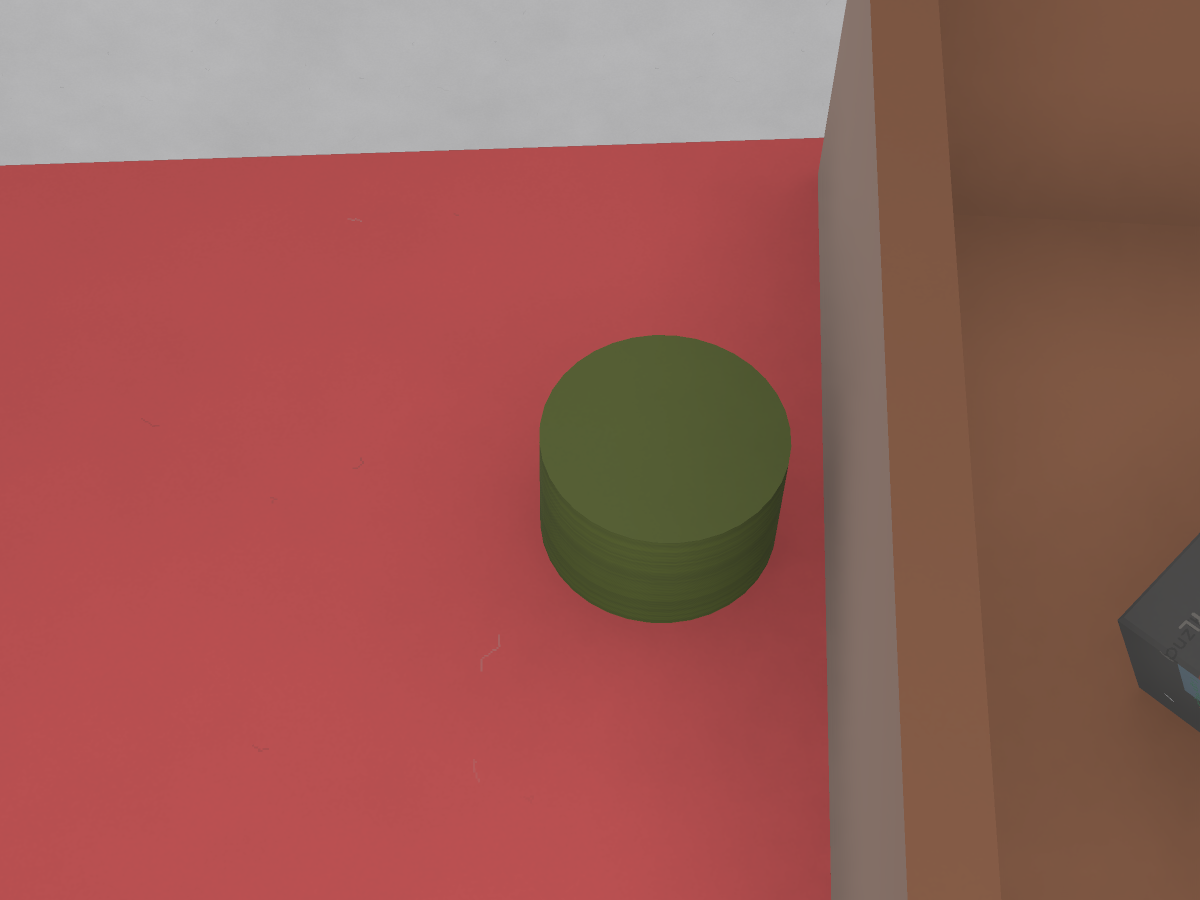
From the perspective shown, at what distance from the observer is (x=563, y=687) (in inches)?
13.23

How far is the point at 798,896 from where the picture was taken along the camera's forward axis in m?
0.32

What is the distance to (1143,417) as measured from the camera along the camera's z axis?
14.44 inches

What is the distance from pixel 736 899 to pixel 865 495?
0.07 metres

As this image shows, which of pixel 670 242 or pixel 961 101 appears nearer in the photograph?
pixel 961 101

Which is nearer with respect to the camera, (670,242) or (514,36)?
(670,242)

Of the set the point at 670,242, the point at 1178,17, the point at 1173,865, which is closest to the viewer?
the point at 1173,865

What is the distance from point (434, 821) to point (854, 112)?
0.14m

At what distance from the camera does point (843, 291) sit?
1.127 ft

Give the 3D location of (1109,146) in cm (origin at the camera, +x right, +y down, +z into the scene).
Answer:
(9.9, -5.9, 37.6)

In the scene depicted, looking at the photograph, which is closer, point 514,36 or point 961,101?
point 961,101

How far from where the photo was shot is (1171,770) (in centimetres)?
32.6

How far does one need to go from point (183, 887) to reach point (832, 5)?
0.63 m

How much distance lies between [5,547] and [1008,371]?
19.0cm

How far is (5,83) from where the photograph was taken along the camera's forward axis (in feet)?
2.85

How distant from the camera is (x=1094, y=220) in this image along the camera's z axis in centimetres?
39.4

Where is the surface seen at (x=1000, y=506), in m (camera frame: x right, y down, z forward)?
(0.073, 0.010, 0.355)

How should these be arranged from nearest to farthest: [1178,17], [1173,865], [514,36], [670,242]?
[1173,865] → [1178,17] → [670,242] → [514,36]

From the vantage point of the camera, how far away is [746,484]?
0.33 meters

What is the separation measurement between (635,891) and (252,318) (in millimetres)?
138

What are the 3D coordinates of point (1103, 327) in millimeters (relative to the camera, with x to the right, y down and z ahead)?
(99, -24, 379)

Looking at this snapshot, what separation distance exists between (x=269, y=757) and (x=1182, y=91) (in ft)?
0.68

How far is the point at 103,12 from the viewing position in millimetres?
838
